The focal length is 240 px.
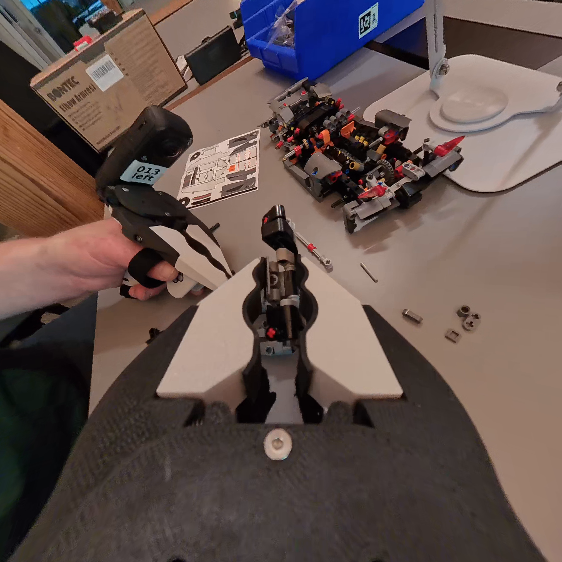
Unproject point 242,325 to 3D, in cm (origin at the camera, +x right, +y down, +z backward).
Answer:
(-1.4, 1.6, -8.4)

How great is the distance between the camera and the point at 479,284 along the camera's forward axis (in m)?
0.195

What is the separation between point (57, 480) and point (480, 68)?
675 millimetres

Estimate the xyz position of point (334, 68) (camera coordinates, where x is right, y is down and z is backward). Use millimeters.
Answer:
(99, -394, -437)

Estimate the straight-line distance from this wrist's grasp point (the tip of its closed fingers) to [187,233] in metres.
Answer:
0.142

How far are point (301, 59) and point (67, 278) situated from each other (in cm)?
47.6

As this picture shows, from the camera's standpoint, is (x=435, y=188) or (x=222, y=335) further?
(x=435, y=188)

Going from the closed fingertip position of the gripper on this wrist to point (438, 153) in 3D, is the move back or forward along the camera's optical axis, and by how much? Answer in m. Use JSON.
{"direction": "forward", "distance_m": 0.052}

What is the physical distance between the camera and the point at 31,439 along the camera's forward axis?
23.2cm

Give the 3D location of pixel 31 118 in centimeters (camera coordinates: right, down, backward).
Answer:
(-85.2, -55.6, -80.6)

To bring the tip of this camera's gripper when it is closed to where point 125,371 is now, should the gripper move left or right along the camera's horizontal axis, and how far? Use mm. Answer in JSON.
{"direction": "left", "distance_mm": 45}

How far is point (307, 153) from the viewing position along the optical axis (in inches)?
12.74

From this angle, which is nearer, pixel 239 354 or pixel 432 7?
pixel 239 354

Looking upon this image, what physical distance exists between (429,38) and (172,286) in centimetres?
40.0

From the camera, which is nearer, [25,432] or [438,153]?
[438,153]

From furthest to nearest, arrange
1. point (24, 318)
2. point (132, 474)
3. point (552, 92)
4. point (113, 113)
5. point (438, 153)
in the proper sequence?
point (113, 113), point (24, 318), point (552, 92), point (438, 153), point (132, 474)

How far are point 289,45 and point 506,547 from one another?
651mm

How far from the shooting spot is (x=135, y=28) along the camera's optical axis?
50.4 centimetres

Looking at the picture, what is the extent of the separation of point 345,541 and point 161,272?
22.9 cm

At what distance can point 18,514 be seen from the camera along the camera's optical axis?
0.198 m

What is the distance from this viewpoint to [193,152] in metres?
0.457

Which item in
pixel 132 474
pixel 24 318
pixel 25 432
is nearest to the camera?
pixel 132 474

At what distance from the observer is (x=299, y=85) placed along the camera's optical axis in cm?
33.8

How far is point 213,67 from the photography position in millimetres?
576

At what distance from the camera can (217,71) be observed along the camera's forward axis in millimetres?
585

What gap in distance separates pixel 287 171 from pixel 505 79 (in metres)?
0.278

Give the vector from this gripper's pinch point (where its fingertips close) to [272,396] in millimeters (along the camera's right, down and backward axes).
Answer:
(-8, 115, -52)
